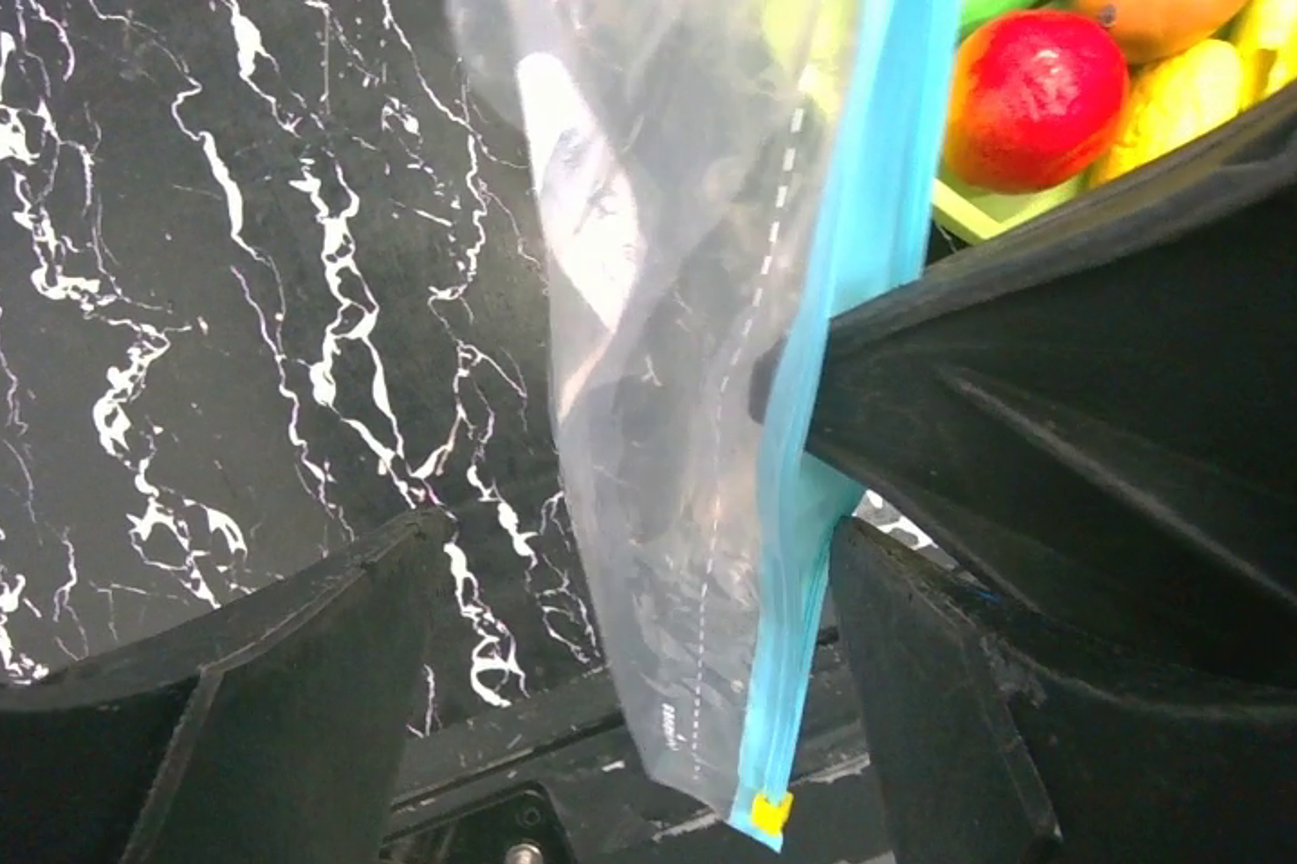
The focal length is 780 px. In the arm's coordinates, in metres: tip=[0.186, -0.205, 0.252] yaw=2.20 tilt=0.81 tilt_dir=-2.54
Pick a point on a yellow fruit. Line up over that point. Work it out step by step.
Yellow fruit: pixel (1182, 103)
Going straight down, the gripper lands at: (625, 441)
Offset right in the image ≈ 0.240 m
Offset up in the image ≈ 0.149 m
Image right, in the arm's axes = (cos(yaw), sin(yaw)) = (cos(2.20), sin(2.20)) = (-0.589, 0.808)
Image up, in the arm's axes = (-sin(yaw), cos(yaw)) = (-0.808, -0.589)
Move = offset right * image right + offset up * image up = 0.240 * (-0.589, 0.808) + 0.149 * (-0.808, -0.589) = (-0.262, 0.106) m
Goal = tip + move = (0.186, -0.205) + (-0.262, 0.106) = (-0.076, -0.099) m
Distance to move = sqrt((-0.262)^2 + 0.106^2) = 0.283 m
Lined up before moving (within 0.02 m)? 0.283 >= 0.02, so no
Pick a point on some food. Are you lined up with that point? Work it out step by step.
Food: pixel (1038, 89)
Going straight down, the gripper lands at: (625, 441)
Offset right in the image ≈ 0.165 m
Offset up in the image ≈ 0.146 m
Image right, in the arm's axes = (cos(yaw), sin(yaw)) = (cos(2.20), sin(2.20)) = (-0.589, 0.808)
Image up, in the arm's axes = (-sin(yaw), cos(yaw)) = (-0.808, -0.589)
Move = offset right * image right + offset up * image up = 0.165 * (-0.589, 0.808) + 0.146 * (-0.808, -0.589) = (-0.215, 0.047) m
Goal = tip + move = (0.186, -0.205) + (-0.215, 0.047) = (-0.029, -0.158) m
Distance to move = sqrt((-0.215)^2 + 0.047^2) = 0.220 m
Lined up (within 0.02 m)? 0.220 >= 0.02, so no
